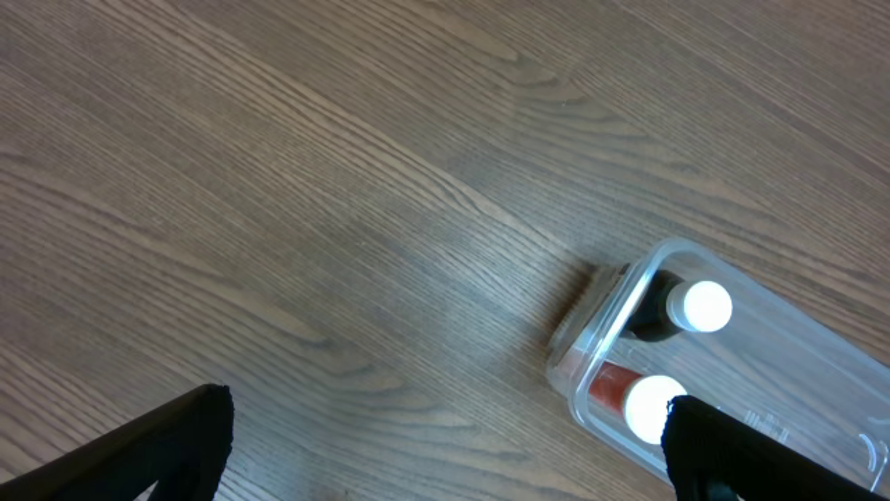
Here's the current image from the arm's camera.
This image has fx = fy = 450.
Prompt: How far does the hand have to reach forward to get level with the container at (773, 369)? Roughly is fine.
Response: 0.23 m along the approach axis.

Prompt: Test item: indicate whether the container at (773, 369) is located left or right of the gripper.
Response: I'd say right.

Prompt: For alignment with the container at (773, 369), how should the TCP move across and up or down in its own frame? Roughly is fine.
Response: It's 0.28 m to the right and 0.18 m down.

